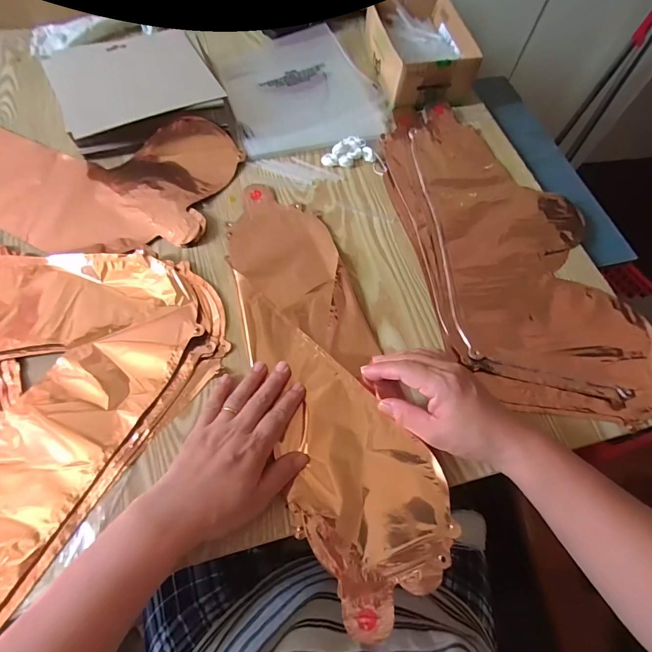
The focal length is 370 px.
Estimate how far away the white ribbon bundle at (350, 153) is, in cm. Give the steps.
Endpoints: (320, 162), (376, 152)
Physical span ~ 7.9 cm
Span in pixels = sqrt((376 - 320)**2 + (162 - 152)**2) = 57 px
Depth = focal length * physical span / span in pixels = 370 * 7.9 / 57 = 51.3 cm
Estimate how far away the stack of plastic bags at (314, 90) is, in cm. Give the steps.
Endpoints: (242, 139), (381, 92)
Physical span ~ 22.9 cm
Span in pixels = sqrt((381 - 242)**2 + (139 - 92)**2) = 147 px
Depth = focal length * physical span / span in pixels = 370 * 22.9 / 147 = 57.6 cm
